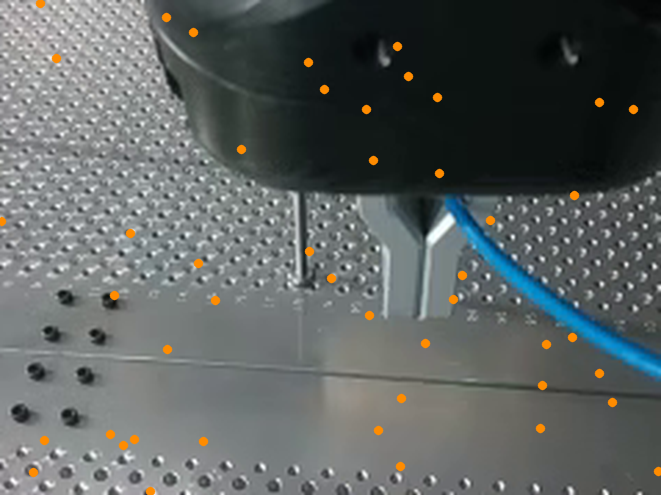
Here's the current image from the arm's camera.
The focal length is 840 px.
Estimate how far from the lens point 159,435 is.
50.9 centimetres
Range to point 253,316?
57.1 centimetres
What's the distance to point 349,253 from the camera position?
61.0 centimetres
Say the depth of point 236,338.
55.7 centimetres
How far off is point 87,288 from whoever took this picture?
58.5 centimetres
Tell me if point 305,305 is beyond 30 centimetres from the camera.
yes
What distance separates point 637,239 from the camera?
62.3 centimetres
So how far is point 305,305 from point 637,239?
25.5 centimetres
